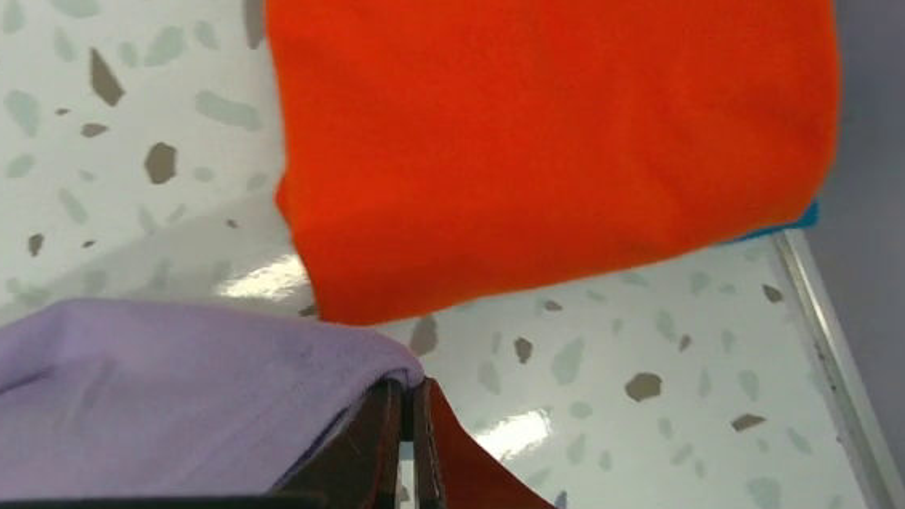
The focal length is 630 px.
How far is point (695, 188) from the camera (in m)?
0.239
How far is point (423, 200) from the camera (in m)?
0.227
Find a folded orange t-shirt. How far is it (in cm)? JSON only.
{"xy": [545, 98], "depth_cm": 22.9}
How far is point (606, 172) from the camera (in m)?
0.232
